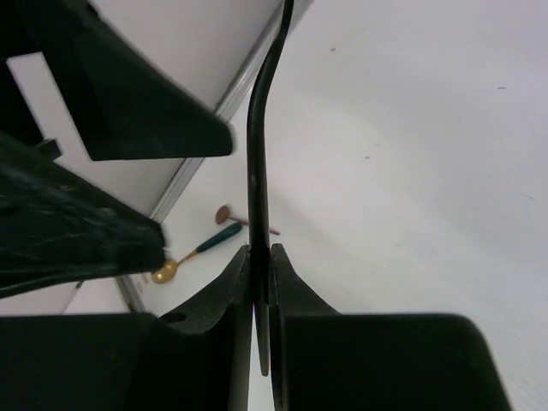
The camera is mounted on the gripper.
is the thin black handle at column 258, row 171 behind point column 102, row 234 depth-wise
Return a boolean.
True

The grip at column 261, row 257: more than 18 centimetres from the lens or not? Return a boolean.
False

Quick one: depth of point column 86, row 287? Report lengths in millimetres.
658 millimetres.

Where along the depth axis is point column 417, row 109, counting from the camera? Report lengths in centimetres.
35.7 centimetres.

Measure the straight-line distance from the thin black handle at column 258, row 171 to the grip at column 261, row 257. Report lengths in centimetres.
3.5 centimetres.

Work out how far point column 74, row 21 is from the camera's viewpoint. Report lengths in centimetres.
13.0 centimetres.

